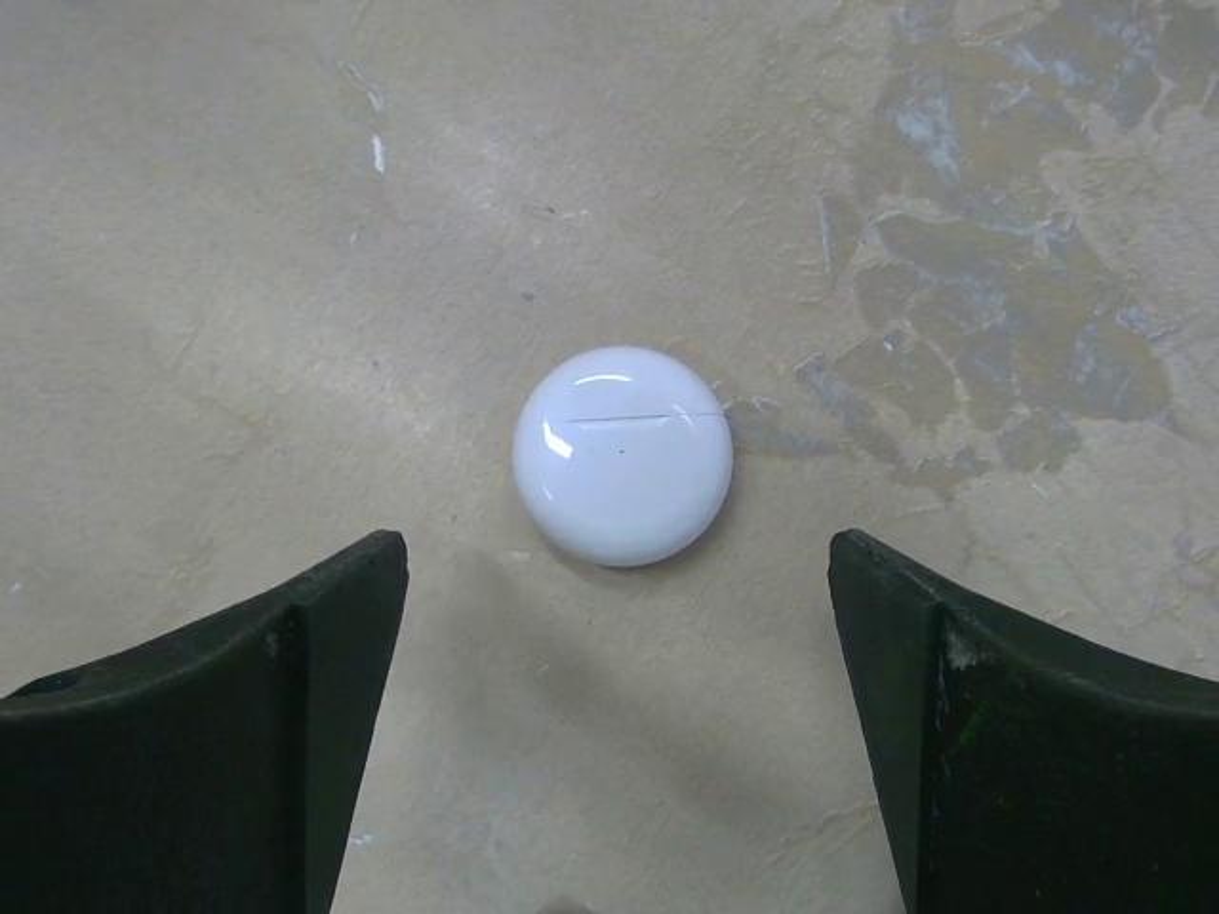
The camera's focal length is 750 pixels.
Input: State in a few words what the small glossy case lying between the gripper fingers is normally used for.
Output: Storing and charging wireless earbuds
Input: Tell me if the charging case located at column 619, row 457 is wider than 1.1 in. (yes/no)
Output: yes
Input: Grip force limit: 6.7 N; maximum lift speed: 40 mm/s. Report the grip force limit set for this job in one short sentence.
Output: The grip force limit is 6.7 N.
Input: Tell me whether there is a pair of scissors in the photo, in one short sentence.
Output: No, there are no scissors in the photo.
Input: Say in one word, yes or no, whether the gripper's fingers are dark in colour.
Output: Yes
